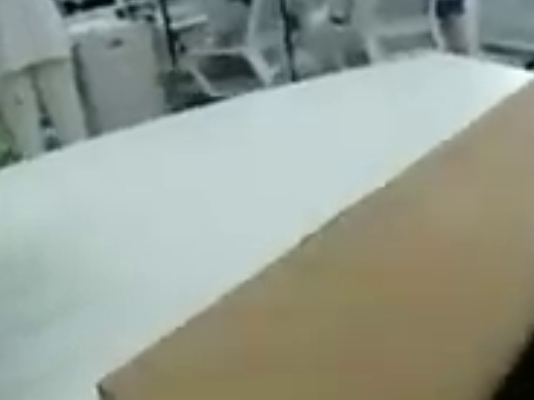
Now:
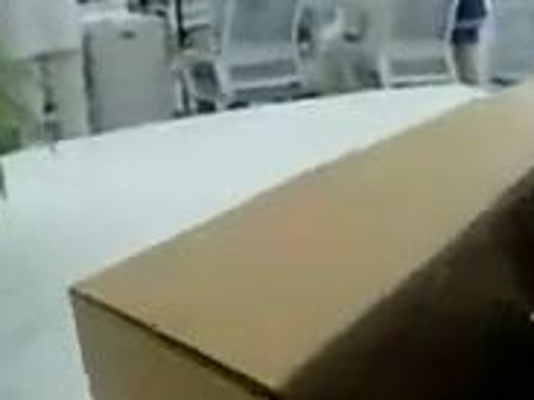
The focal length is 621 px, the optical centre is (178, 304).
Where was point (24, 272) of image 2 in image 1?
[26, 276]
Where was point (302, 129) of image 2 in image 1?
[294, 113]
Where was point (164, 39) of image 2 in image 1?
[154, 42]
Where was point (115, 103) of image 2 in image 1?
[110, 108]
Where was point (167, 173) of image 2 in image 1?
[152, 171]
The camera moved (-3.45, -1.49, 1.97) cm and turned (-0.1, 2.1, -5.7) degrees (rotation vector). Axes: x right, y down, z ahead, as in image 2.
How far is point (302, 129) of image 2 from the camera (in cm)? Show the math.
Same point in image 1: (294, 113)
Lens distortion: too large to triangulate
Depth by eye ≈ 97.5 cm
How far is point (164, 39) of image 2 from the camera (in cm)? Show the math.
Same point in image 1: (154, 42)
Lens distortion: too large to triangulate
Depth by eye ≈ 308.6 cm
